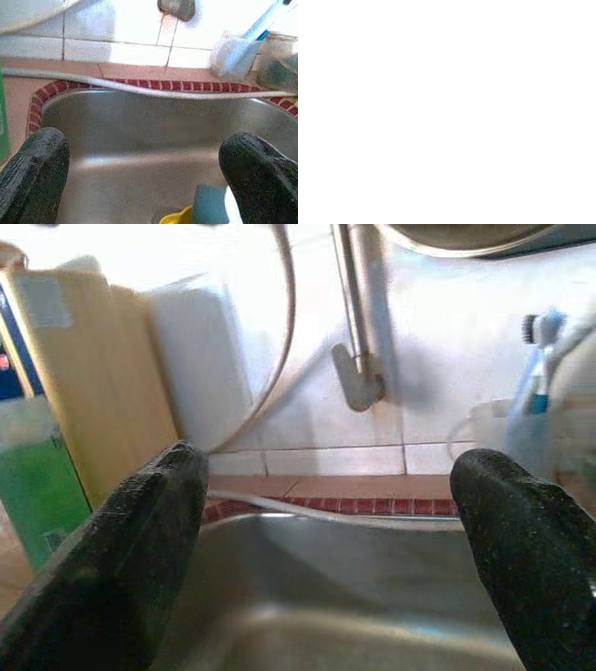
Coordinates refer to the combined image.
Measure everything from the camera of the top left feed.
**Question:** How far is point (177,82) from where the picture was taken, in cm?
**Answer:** 44.8 centimeters

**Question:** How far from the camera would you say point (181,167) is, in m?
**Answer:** 0.490 meters

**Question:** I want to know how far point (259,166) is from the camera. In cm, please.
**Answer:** 8.2 centimeters

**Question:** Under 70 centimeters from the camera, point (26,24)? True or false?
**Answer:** true

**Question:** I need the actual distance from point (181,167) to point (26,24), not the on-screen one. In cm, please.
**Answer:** 34.6 centimeters

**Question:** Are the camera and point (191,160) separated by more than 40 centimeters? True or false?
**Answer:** true

